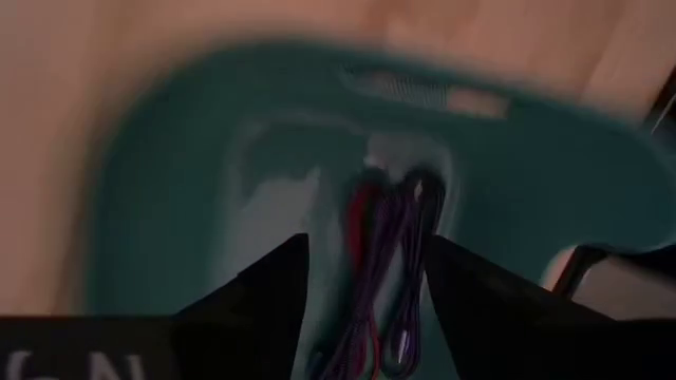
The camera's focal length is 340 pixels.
### Need to align with the teal bin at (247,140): what's my horizontal and vertical correction? Measure in millimeters. Return JSON. Count right and up as positive.
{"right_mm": -65, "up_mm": 16}

### Distance of the teal bin from the lens? Measure in millimeters. Return JSON.
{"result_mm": 201}

